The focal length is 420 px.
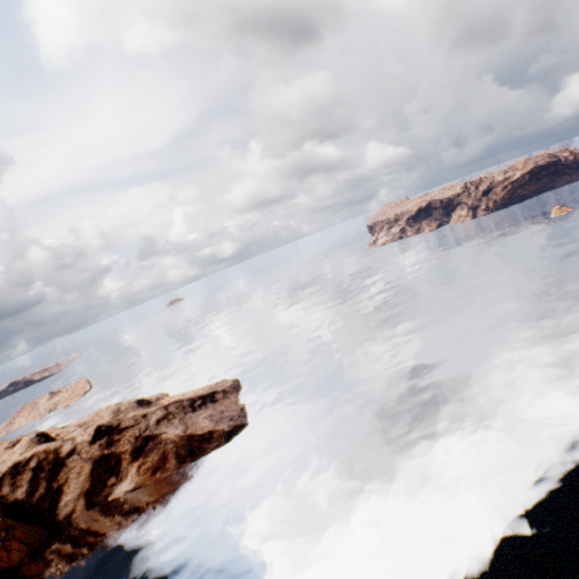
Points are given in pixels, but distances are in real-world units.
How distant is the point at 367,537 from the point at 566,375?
94.4 ft

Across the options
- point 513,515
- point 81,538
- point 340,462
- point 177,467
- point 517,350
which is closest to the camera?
point 513,515

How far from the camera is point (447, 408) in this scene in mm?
51485

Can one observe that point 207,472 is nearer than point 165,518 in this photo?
No

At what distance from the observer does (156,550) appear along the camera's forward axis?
169ft

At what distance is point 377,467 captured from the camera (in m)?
47.3

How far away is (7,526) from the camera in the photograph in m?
59.7

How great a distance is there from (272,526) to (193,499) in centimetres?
1577

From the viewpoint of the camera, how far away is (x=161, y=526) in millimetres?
55453

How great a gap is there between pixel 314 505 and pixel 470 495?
1620 centimetres

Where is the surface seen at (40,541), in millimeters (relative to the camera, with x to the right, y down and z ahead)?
(-32600, 33111, 64347)

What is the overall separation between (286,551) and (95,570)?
24757 millimetres

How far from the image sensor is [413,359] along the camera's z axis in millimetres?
67821

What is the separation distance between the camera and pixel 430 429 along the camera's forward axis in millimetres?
49191

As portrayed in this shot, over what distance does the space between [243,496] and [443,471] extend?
24.3 metres

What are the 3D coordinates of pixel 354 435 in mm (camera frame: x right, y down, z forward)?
(8484, 18360, 55080)

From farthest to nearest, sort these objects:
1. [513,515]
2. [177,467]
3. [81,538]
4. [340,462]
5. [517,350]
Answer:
[177,467] > [81,538] > [517,350] > [340,462] > [513,515]

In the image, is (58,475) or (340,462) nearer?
(340,462)

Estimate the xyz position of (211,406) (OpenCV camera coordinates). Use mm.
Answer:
(-13314, 20556, 79915)

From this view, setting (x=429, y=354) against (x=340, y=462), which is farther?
(x=429, y=354)

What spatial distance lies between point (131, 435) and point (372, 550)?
44721 millimetres

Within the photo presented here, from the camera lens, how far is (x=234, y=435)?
6931 centimetres

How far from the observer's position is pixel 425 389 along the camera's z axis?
57.7m
